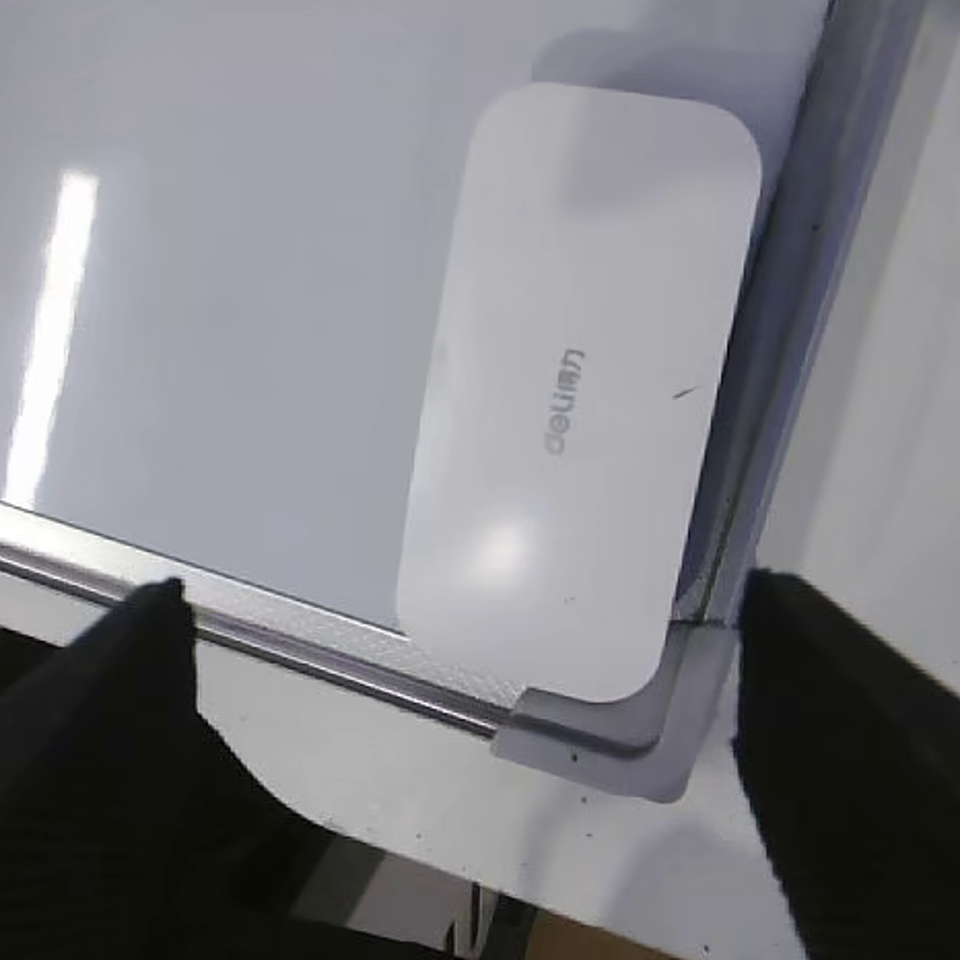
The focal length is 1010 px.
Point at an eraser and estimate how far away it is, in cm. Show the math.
Location: (579, 394)
Endpoints: (431, 362), (710, 416)
Span in pixels = √((710 - 431)² + (416 - 362)²) = 284 px
Physical span ≈ 6.3 cm
Distance from the camera = focal length × physical span / span in pixels = 1010 × 6.3 / 284 = 22.4 cm
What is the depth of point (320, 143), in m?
0.26
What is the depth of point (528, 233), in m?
0.22
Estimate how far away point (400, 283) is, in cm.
26.1
